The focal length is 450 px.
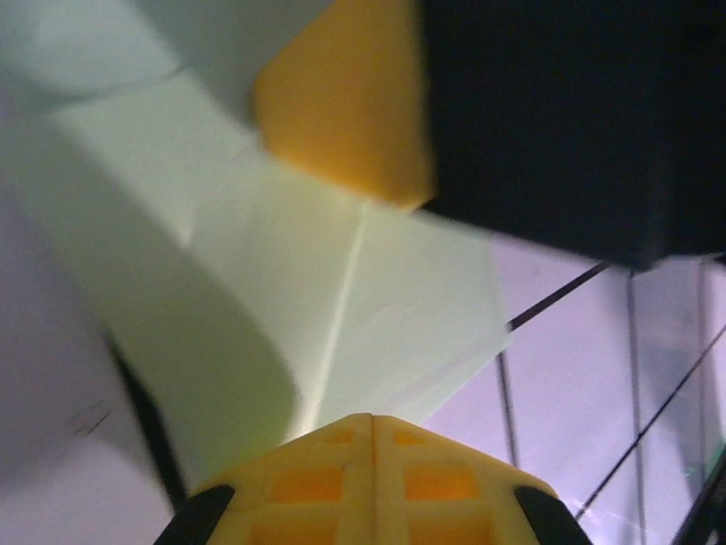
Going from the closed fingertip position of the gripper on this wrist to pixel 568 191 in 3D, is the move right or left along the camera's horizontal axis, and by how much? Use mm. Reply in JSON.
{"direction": "right", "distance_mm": 26}

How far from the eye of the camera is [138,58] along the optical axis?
0.243 ft

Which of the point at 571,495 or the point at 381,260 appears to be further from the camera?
the point at 571,495

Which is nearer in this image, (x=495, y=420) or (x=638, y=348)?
(x=495, y=420)

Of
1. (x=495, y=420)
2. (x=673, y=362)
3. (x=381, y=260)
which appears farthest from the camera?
(x=673, y=362)

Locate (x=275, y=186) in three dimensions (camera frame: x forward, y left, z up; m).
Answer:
(0.091, 0.017, 0.018)

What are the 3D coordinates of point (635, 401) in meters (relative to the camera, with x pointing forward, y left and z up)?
(0.219, -0.136, -0.062)

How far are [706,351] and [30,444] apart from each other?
35.4cm

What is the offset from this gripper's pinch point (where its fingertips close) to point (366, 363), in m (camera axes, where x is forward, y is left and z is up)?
(0.016, 0.000, 0.012)

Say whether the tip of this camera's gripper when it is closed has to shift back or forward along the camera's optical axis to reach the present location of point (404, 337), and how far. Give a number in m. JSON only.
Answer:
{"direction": "forward", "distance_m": 0.023}

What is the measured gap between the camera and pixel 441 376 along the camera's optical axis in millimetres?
128

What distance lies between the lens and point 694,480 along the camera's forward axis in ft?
0.969

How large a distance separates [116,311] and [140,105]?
0.035 meters

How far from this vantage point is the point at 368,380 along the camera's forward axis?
0.364 feet

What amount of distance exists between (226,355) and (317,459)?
0.028 m

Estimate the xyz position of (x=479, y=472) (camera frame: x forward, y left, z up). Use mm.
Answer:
(68, -18, -30)

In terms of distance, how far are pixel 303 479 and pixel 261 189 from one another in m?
0.054

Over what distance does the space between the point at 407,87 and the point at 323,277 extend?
51 millimetres

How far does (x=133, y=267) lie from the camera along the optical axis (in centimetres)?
7.6

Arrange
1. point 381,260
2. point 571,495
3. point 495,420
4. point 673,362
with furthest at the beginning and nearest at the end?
point 673,362, point 571,495, point 495,420, point 381,260

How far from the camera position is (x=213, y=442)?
8.7 cm

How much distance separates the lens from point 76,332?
7.2 cm

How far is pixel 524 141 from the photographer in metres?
0.058

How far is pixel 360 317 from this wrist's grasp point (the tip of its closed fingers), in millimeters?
28

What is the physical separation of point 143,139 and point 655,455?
11.26 inches

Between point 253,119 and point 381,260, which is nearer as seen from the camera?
point 253,119

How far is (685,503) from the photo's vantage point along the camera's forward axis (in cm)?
28.7
